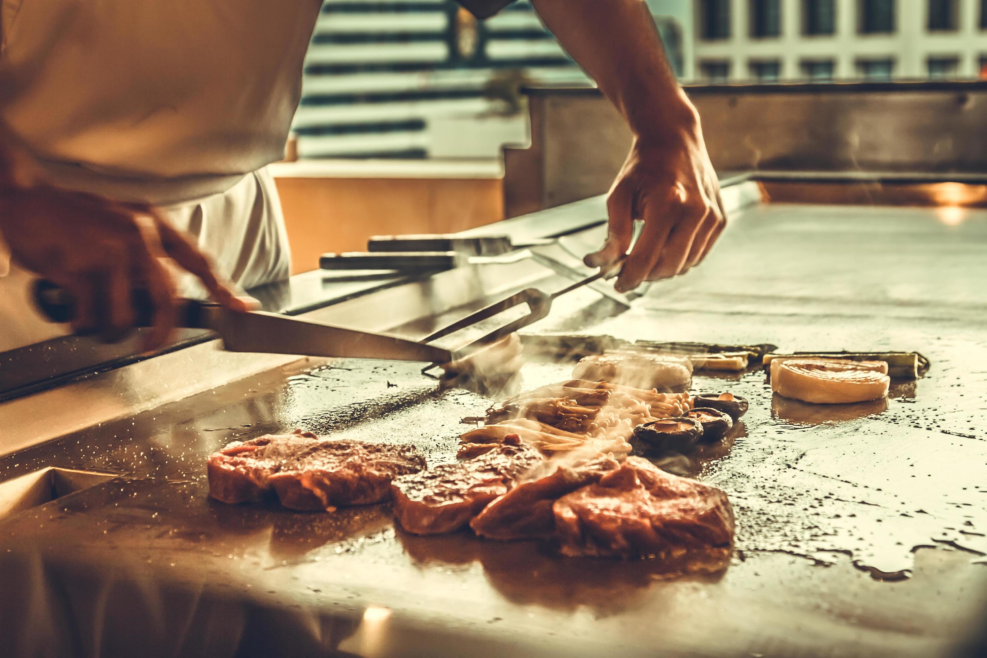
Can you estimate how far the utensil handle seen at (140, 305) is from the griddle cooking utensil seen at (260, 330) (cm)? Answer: Between the griddle cooking utensil seen at (260, 330) and the utensil handle seen at (140, 305), the distance is 9.2 cm.
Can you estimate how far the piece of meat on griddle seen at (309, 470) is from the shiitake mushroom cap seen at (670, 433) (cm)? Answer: Between the shiitake mushroom cap seen at (670, 433) and the piece of meat on griddle seen at (309, 470), the distance is 28.3 cm.
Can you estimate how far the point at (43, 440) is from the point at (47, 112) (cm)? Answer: Between the point at (47, 112) and the point at (43, 440), the distance is 36.1 cm.
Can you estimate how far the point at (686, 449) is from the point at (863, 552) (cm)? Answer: Between the point at (863, 552) and the point at (686, 449), the distance is 21.0 cm.
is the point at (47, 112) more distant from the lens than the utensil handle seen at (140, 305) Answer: Yep.
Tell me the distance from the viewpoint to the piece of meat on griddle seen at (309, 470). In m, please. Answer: The range from the camera to the piece of meat on griddle seen at (309, 470) is 1.060 m.
